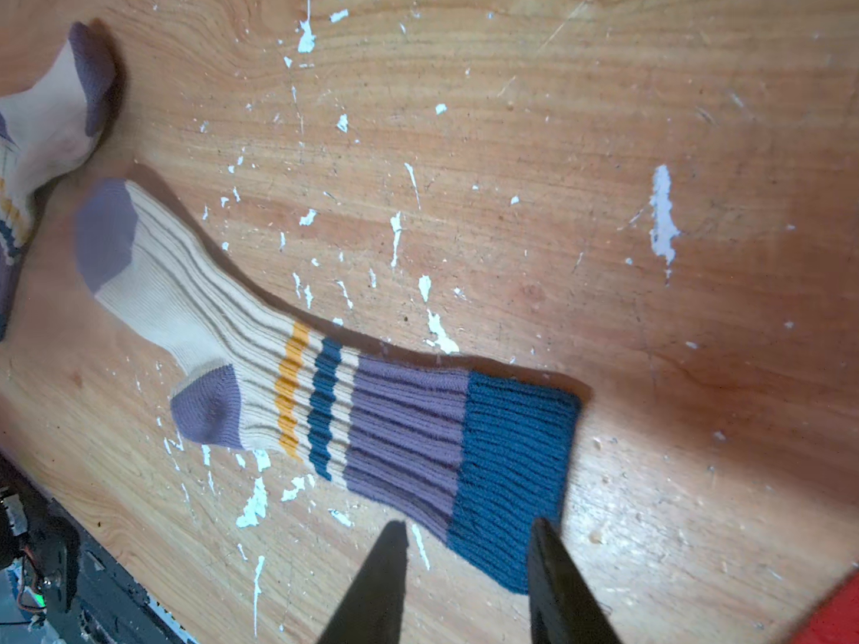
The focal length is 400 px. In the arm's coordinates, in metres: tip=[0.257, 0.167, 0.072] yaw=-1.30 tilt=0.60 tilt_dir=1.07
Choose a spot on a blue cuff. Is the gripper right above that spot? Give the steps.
Blue cuff: pixel (510, 455)
Where the gripper would land: (534, 462)
Error right in the image ≈ -0.010 m
Error up in the image ≈ -0.001 m
Image right, in the arm's axes = (cos(yaw), sin(yaw)) = (cos(-1.30), sin(-1.30)) = (0.267, -0.964)
Image up, in the arm's axes = (-sin(yaw), cos(yaw)) = (0.964, 0.267)
Move = error right * image right + error up * image up = -0.010 * (0.267, -0.964) + (-0.001) * (0.964, 0.267) = (-0.004, 0.009) m
Target = tip + move = (0.257, 0.167) + (-0.004, 0.009) = (0.253, 0.176) m
Length of the move = sqrt((-0.004)^2 + 0.009^2) = 0.010 m
Lined up (within 0.02 m)? 0.010 < 0.02, so yes
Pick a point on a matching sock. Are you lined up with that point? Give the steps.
Matching sock: pixel (36, 136)
Where the gripper would land: (534, 462)
Error right in the image ≈ -0.379 m
Error up in the image ≈ 0.160 m
Image right, in the arm's axes = (cos(yaw), sin(yaw)) = (cos(-1.30), sin(-1.30)) = (0.267, -0.964)
Image up, in the arm's axes = (-sin(yaw), cos(yaw)) = (0.964, 0.267)
Move = error right * image right + error up * image up = -0.379 * (0.267, -0.964) + 0.160 * (0.964, 0.267) = (0.053, 0.408) m
Target = tip + move = (0.257, 0.167) + (0.053, 0.408) = (0.310, 0.575) m
Length of the move = sqrt(0.053^2 + 0.408^2) = 0.411 m
Lined up (within 0.02 m)? 0.411 >= 0.02, so no
